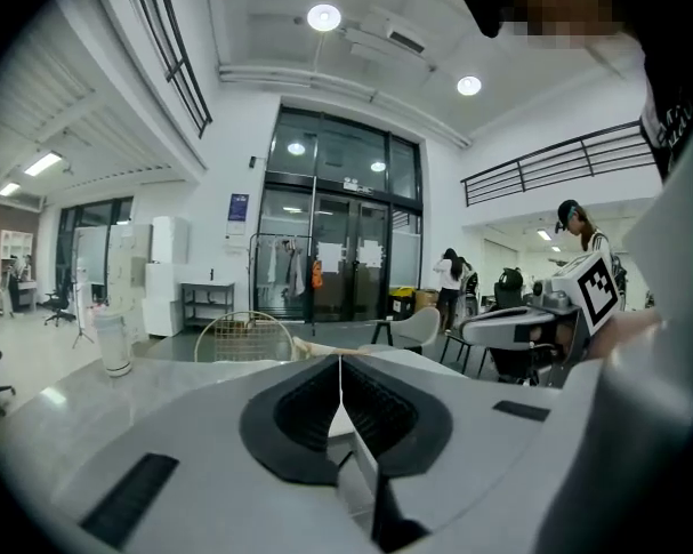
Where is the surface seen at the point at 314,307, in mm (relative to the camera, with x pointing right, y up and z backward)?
(-589, -574, -3125)

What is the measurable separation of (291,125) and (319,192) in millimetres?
1695

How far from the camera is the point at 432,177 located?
11.566ft

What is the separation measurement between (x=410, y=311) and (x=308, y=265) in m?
2.261

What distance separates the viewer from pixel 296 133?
2793 millimetres

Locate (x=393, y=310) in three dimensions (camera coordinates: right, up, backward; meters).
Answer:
(1.010, -0.718, -3.635)

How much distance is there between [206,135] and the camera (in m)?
1.908

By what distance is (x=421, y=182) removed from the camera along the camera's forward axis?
12.335 feet

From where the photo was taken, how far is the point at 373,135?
338.6cm

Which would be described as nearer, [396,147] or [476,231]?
[396,147]

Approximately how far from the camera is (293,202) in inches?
113.92

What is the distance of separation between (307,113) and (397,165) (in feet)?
7.879

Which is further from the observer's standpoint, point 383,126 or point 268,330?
point 383,126

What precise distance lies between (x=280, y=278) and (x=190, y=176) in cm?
218.5

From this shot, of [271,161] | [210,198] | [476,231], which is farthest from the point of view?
[476,231]

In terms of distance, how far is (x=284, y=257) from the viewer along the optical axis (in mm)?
2686

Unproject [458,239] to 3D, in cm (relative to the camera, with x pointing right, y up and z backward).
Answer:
(285.1, 93.9, -390.9)

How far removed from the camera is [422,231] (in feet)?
12.547

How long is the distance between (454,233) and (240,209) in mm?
4631

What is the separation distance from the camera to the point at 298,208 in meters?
2.926

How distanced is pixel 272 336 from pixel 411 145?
17.714 ft

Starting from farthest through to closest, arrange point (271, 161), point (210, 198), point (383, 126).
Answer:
point (383, 126) > point (271, 161) > point (210, 198)

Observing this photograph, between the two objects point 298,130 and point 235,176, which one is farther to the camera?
point 298,130
